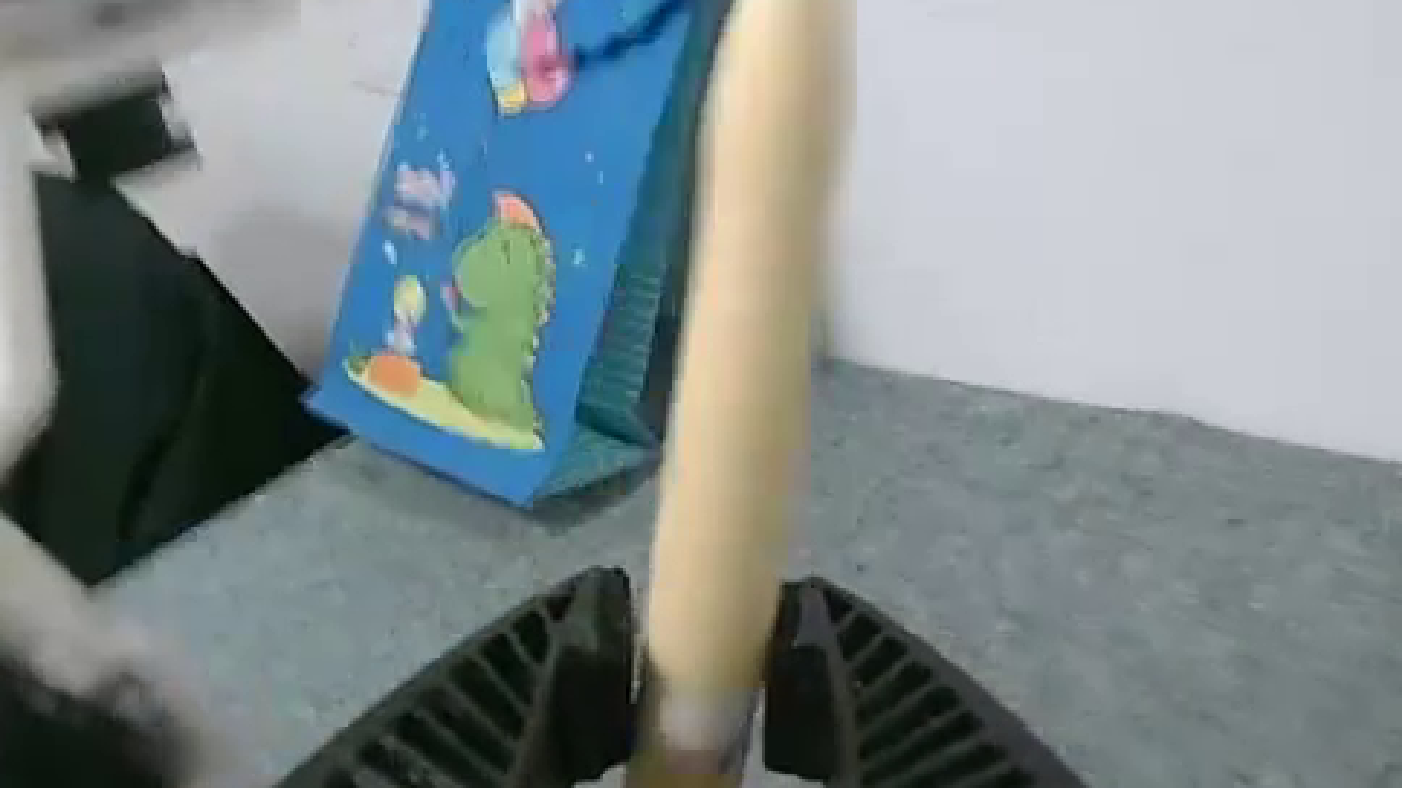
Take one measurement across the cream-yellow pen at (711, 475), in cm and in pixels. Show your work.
True span ≈ 1.2 cm
Endpoints: (662, 469), (794, 486)
Apparent span = sqrt((794 - 662)^2 + (486 - 469)^2) = 133 px
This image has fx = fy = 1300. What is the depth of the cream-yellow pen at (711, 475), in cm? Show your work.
Distance from the camera = focal length * true span / apparent span = 1300 * 1.2 / 133 = 11.7 cm
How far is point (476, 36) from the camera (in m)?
0.628
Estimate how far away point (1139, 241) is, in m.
0.493
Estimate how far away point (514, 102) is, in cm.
60.4
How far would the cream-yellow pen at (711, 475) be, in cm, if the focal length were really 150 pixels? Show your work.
Distance from the camera = focal length * true span / apparent span = 150 * 1.2 / 133 = 1.4 cm
